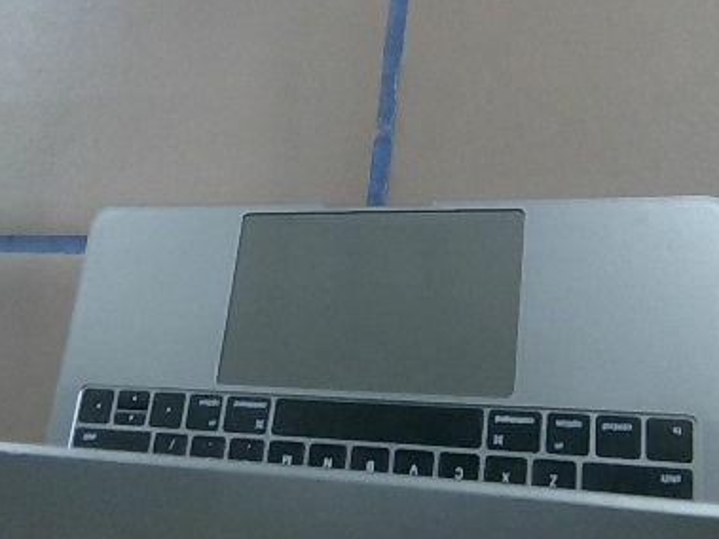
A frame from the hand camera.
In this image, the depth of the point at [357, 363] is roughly 383mm.
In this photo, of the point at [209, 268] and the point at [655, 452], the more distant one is the point at [209, 268].
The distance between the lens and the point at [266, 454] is 380mm.
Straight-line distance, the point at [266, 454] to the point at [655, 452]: 161mm.
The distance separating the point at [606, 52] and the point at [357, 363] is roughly 185mm.
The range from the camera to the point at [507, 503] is 151mm.
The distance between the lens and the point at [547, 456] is 346mm.
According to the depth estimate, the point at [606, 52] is 411mm from the camera.
